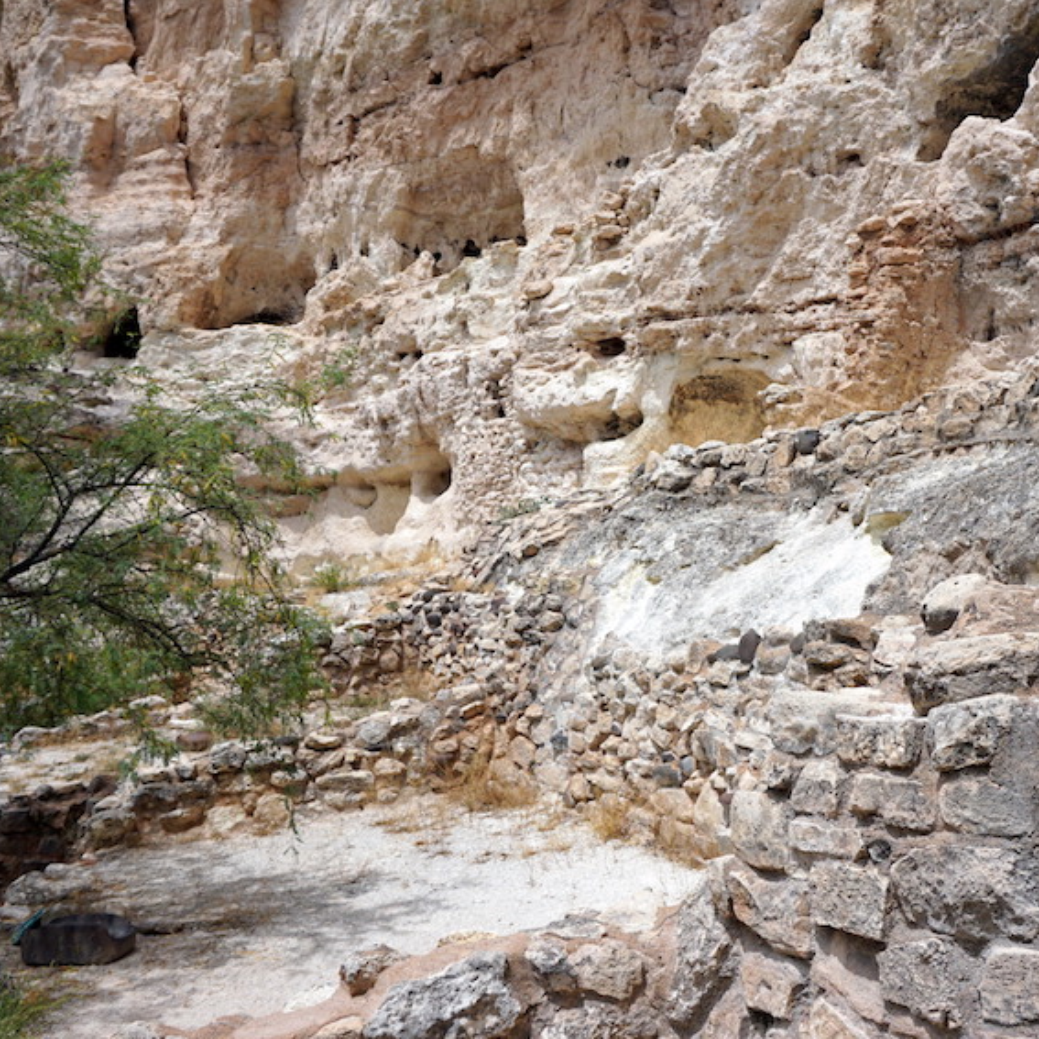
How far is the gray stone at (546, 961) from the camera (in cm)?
314.1
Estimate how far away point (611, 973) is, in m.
3.029
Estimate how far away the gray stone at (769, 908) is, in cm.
259.8
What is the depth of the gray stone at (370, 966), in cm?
360.0
